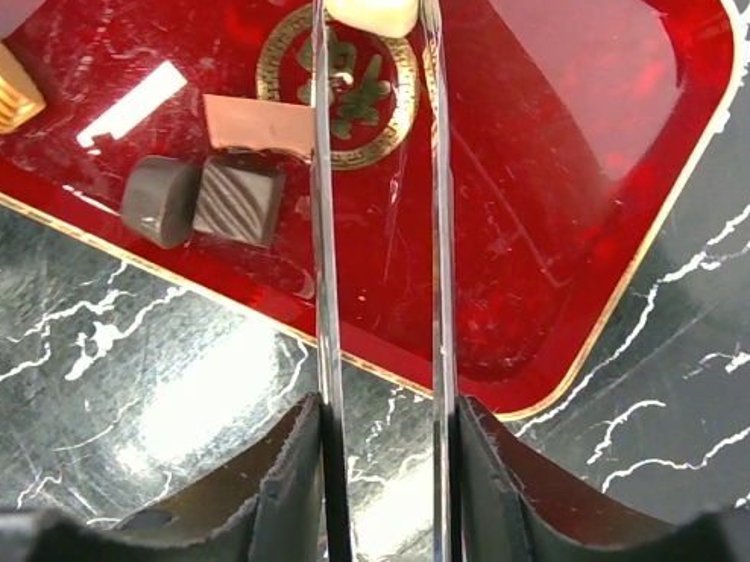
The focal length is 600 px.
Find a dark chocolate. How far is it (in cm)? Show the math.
Position in the image: (163, 186)
Edges: (151, 240), (167, 158)
Span in the image = √((167 − 151)² + (240 − 158)²) = 84 px
Physical span ≈ 2.6 cm
Distance from the camera = focal length × physical span ÷ span in the image = 600 × 2.6 ÷ 84 = 18.6 cm
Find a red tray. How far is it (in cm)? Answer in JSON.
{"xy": [591, 66], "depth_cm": 21.2}
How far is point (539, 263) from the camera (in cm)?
22.6
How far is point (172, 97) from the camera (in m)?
0.197
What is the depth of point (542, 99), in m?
0.212
